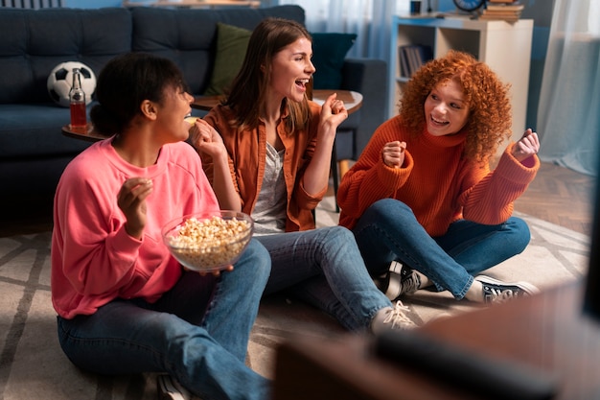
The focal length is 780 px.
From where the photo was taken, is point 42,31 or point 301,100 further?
point 42,31

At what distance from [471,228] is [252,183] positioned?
671 mm

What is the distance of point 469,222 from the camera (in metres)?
2.30

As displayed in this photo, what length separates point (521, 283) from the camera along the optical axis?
221 cm

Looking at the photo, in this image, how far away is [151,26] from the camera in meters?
3.70

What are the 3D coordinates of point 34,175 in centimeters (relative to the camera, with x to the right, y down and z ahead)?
(-102, -10, 299)

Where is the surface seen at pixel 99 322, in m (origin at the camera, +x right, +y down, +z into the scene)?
(-0.42, 0.25, 1.61)

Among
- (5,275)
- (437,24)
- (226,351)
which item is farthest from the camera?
(437,24)

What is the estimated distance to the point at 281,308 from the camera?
7.09ft

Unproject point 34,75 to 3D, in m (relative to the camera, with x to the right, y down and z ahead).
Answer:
(-1.18, -0.55, 3.45)

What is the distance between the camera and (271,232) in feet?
7.06

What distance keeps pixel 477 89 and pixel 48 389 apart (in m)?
1.32

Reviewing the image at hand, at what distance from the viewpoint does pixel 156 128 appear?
1.65m

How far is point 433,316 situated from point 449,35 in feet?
8.56

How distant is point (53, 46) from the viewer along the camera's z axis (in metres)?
3.48

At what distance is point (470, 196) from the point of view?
87.4 inches

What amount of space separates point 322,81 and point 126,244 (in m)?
2.27

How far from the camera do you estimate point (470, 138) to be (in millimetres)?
2146

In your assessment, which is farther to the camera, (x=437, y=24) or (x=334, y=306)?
(x=437, y=24)

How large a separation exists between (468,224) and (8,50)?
2.20 metres

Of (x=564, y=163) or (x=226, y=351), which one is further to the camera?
(x=564, y=163)

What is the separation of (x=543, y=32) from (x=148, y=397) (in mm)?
3290

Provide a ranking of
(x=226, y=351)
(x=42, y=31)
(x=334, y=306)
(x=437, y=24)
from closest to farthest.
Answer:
(x=226, y=351), (x=334, y=306), (x=42, y=31), (x=437, y=24)
